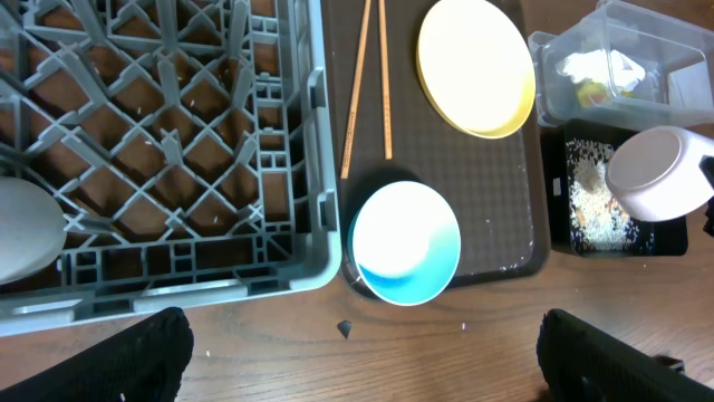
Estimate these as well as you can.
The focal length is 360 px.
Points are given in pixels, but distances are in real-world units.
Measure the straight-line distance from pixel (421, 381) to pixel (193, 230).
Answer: Approximately 11.2 inches
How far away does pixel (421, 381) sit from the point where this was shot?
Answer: Approximately 15.6 inches
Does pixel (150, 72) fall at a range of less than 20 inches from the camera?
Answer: Yep
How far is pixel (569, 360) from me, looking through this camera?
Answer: Approximately 3.2 inches
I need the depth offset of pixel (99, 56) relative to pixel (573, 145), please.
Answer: Approximately -9.1 inches
